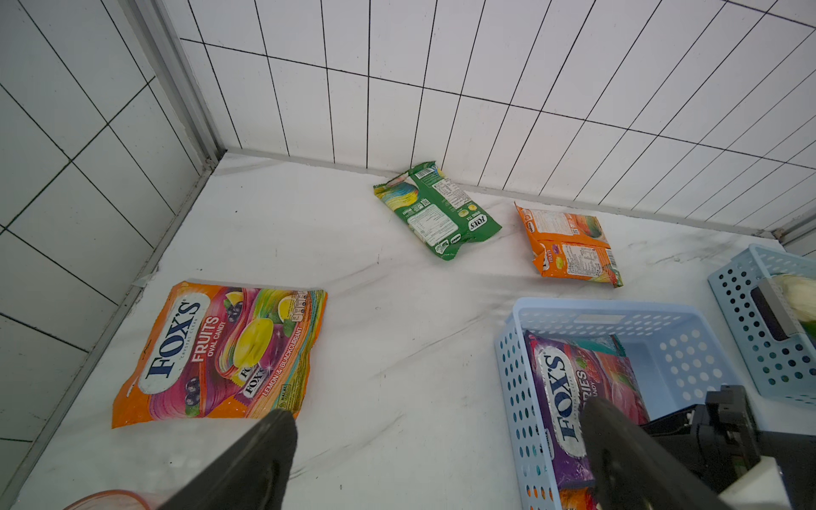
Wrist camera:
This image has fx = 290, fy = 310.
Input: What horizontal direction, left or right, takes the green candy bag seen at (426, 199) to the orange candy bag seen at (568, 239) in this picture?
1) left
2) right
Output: 2
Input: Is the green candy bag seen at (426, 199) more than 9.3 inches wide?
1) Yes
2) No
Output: 2
